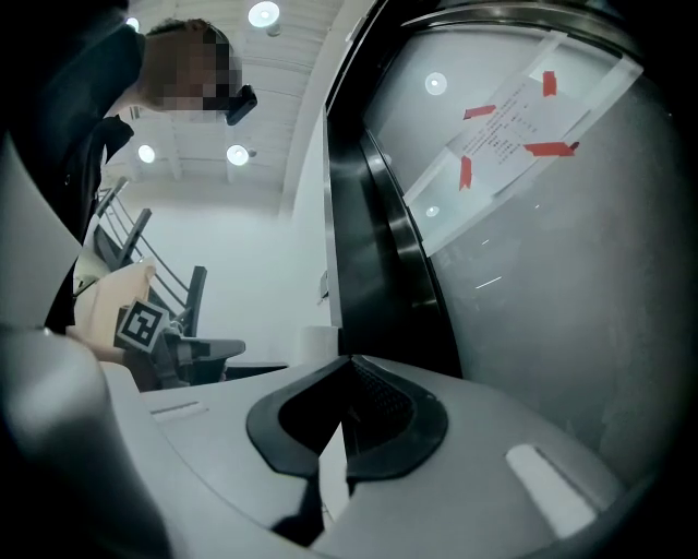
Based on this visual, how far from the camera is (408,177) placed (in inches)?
19.76

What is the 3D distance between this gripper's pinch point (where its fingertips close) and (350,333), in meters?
0.250

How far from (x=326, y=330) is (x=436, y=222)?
1.266 feet

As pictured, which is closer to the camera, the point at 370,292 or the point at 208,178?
the point at 370,292

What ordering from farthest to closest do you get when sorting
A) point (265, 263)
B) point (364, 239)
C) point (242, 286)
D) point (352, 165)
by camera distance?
point (265, 263), point (242, 286), point (352, 165), point (364, 239)

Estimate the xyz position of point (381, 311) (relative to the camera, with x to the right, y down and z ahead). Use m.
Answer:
(0.076, 0.092, 0.399)

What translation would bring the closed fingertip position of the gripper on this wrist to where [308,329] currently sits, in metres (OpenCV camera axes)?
(-0.080, 0.059, 0.217)

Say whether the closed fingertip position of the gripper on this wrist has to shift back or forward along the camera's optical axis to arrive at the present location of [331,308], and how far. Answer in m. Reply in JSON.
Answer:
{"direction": "forward", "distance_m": 0.310}

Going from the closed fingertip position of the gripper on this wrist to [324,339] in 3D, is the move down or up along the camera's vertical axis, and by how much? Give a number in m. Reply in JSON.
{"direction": "down", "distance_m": 0.076}

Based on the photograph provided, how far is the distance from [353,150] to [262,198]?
4.756m

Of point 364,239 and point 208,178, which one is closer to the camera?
point 364,239

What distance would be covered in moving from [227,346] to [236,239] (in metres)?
4.423

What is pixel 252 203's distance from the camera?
415.2 cm

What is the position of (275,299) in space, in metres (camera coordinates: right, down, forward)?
(-1.639, 0.545, 3.389)

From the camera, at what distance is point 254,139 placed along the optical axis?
10.804ft

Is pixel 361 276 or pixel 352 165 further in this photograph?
pixel 352 165

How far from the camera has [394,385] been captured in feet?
0.224

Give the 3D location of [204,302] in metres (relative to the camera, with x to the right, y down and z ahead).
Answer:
(-3.083, 0.597, 2.780)

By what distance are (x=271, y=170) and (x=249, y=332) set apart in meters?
4.568

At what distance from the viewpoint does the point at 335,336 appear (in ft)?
1.076

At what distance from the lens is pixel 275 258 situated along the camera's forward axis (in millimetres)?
3765

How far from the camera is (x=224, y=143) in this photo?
319.1 centimetres

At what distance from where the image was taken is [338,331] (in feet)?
1.134

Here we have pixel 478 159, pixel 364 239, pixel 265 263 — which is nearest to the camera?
pixel 478 159

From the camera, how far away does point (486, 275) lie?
0.278m

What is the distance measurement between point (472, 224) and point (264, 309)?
146.10 inches

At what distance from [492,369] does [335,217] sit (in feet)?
1.783
